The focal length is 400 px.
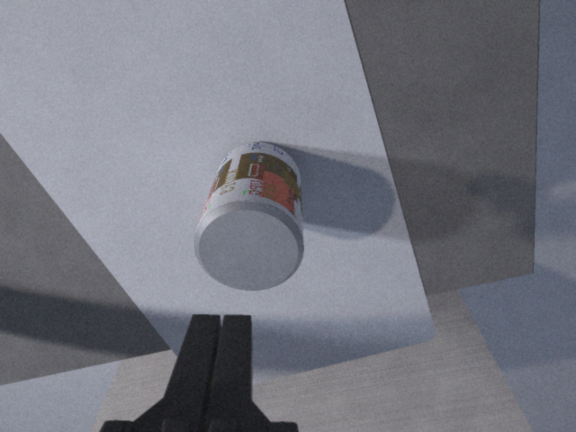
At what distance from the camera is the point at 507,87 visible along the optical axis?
12.47 inches

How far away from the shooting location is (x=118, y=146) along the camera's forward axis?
0.34 m

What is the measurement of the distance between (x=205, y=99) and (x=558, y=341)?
1594 mm

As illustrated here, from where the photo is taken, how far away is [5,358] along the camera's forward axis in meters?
0.49

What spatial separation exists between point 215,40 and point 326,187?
0.15 meters

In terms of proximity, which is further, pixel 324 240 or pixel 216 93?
pixel 324 240

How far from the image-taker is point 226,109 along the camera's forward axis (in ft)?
1.07

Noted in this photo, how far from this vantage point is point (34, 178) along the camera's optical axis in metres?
0.36

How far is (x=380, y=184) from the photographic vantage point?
0.36 metres

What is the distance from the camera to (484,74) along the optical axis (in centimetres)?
31.1

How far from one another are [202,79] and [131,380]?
81.6 cm

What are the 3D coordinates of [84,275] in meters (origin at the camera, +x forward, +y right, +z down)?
(0.419, -0.214, 0.063)

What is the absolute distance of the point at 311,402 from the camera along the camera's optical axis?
0.73 meters

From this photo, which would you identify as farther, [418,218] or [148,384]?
[148,384]

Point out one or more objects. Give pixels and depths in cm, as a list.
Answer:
- can (252, 220): 25.1 cm

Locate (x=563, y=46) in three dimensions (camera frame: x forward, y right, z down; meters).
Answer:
(0.910, 0.630, -0.387)

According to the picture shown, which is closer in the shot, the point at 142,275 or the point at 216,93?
the point at 216,93

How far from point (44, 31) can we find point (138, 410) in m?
0.77
